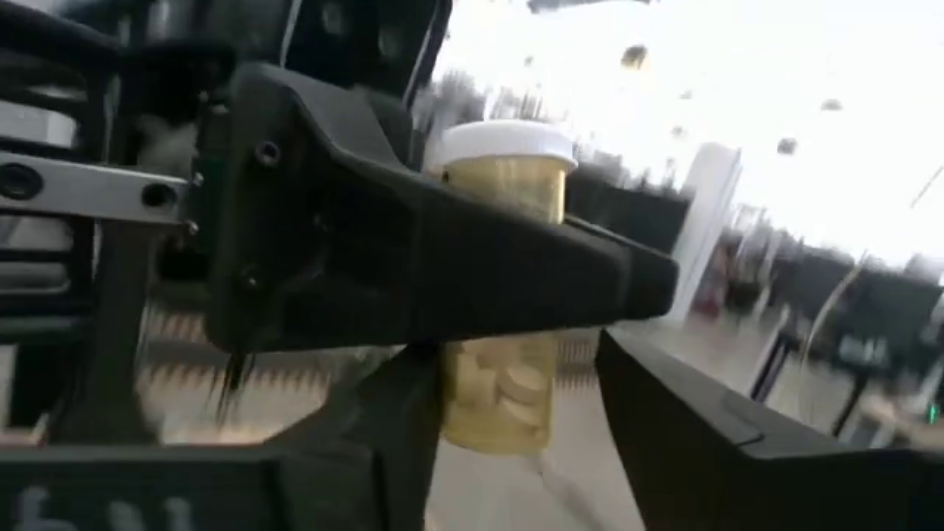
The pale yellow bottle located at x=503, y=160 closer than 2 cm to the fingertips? Nope.
